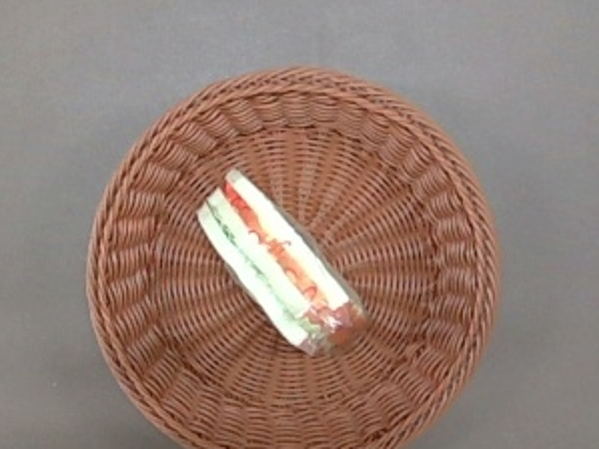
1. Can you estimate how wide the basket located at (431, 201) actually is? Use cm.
29.3 cm, roughly.
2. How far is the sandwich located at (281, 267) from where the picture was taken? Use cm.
Approximately 50.1 cm.
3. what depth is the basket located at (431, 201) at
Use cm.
57.4 cm.
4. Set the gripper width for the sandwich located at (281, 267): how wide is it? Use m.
Looks like 0.052 m.
